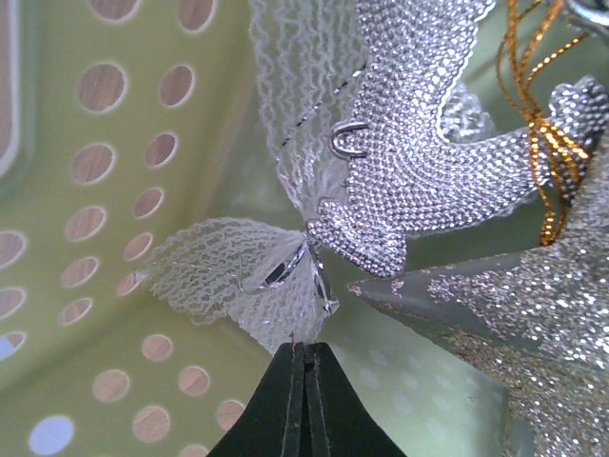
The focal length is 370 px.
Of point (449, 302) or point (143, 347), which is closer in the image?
point (449, 302)

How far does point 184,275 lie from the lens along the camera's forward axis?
0.338 feet

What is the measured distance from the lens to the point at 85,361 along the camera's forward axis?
8.8cm

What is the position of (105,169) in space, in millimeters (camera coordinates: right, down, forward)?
(-37, -12, 69)

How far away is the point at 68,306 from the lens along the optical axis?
0.282 feet

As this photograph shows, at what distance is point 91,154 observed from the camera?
64 millimetres

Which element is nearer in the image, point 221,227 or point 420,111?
point 420,111

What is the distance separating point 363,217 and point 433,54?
33mm

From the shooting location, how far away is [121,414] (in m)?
0.084

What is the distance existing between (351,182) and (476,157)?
0.077ft

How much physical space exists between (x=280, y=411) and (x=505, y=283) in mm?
44

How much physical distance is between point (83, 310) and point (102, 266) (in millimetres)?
12

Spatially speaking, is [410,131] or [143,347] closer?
[410,131]

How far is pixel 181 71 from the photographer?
0.065 metres

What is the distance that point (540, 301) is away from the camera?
0.202 feet

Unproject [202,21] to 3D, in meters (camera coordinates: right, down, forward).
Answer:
(-0.017, -0.035, 0.062)

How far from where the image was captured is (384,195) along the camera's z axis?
0.075m

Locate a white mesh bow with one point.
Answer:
(219,277)
